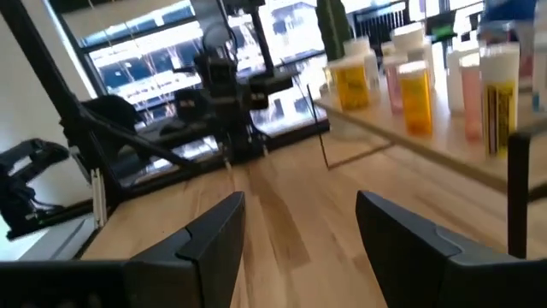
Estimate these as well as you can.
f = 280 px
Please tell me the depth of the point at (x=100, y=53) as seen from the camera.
Approx. 327.1 cm

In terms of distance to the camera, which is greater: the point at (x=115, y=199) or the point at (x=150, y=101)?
The point at (x=150, y=101)

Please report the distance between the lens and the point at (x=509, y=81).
Approx. 15.8 cm

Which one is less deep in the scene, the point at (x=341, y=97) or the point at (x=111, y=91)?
The point at (x=341, y=97)

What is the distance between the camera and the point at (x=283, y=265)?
Approx. 35.6 cm

